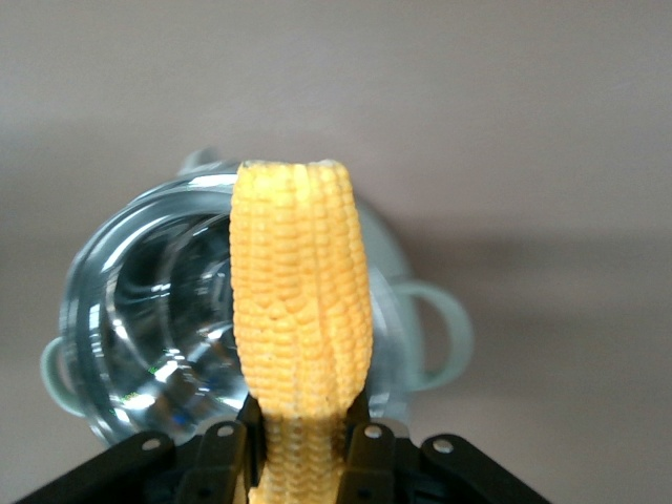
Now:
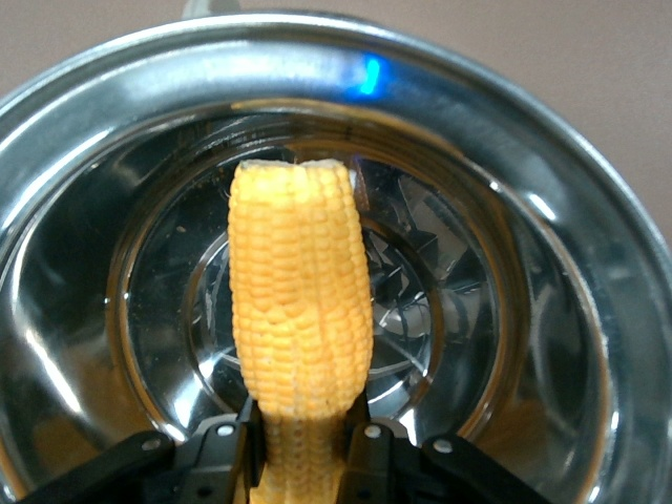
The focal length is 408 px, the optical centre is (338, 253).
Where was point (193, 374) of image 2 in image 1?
[201, 342]
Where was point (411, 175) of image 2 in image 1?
hidden
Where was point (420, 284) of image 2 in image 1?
hidden
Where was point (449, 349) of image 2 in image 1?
hidden
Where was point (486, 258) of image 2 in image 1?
hidden
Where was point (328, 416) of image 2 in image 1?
moved
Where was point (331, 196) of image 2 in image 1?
moved
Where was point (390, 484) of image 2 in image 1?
on the gripper
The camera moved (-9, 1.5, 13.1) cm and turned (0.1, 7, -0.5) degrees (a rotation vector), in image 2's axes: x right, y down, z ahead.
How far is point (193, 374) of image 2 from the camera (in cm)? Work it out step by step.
In image 1: (201, 342)
Lens distortion: small
Corrected for the turn = (201, 342) rotated by (-0.1, -7, 0.5) degrees = (142, 346)
Shift in x = 142 − 193 = -51 px
Pixels from centre = 142 − 338 = -196 px
Depth = (focal length × move right − pixels from centre × move ahead) ÷ shift = (408 × (-9) − (-196) × 13.1) ÷ (-51) = (-3672 − (-2567.6)) ÷ (-51) = -1104.4 ÷ (-51) = 21.7 cm
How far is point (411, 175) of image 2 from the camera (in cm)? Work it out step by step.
In image 1: hidden, so can't triangulate
Depth by eye ≈ 18.2 cm
